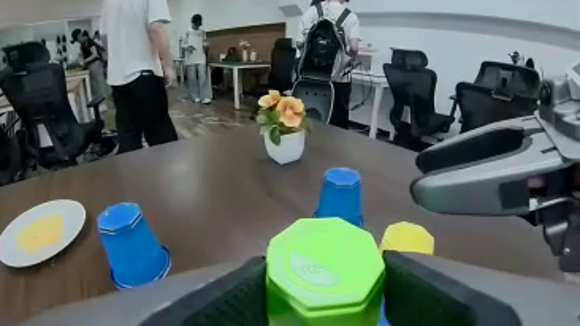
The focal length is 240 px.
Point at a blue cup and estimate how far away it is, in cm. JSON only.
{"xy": [343, 184], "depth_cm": 29.4}
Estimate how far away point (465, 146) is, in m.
0.20
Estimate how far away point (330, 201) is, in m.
0.30
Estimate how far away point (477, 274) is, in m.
0.07
